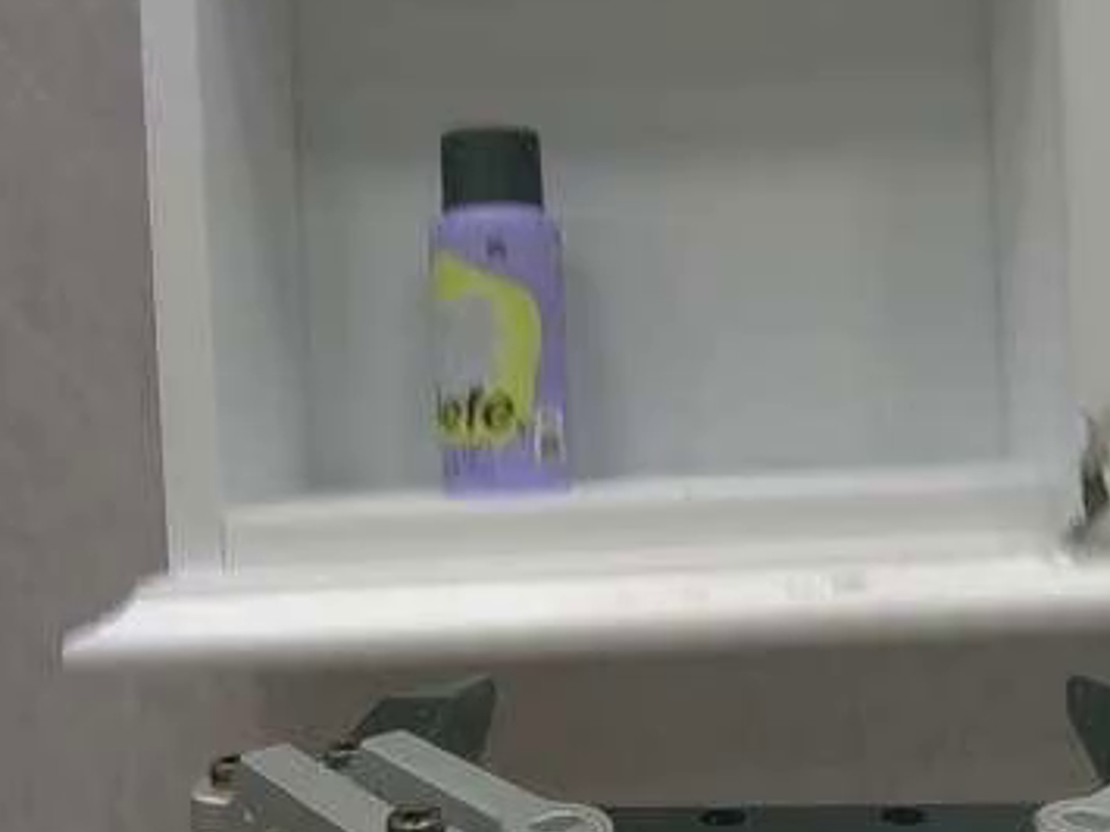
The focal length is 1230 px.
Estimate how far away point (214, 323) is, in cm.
36.7
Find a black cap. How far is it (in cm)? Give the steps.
Location: (489, 164)
Edge pixels: (441, 168), (538, 165)
Size in pixels = sqrt((538 - 441)^2 + (168 - 165)^2) = 97 px
Actual size: about 3.1 cm
Distance = focal length * actual size / size in pixels = 1230 * 3.1 / 97 = 39.3 cm
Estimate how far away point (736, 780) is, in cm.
46.6
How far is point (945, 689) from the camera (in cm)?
46.4
